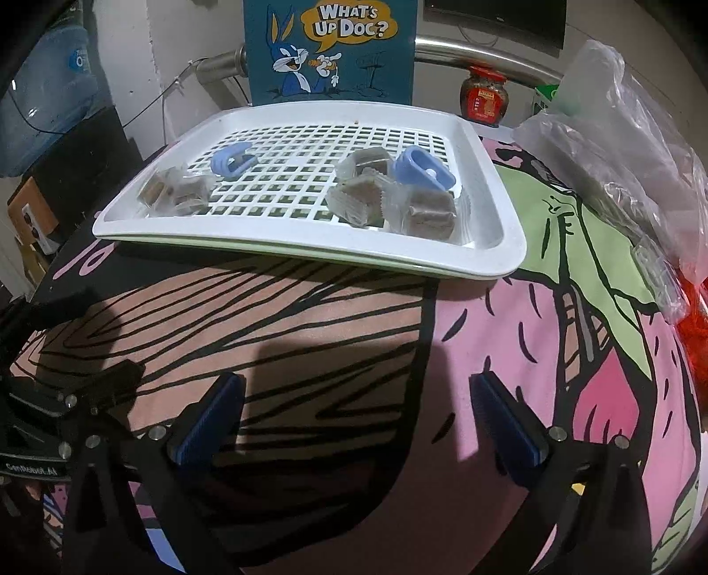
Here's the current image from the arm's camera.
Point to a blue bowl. not in frame
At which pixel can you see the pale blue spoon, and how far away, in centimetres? not in view
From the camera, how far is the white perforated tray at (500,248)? ~11.4 centimeters
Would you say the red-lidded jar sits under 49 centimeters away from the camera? yes
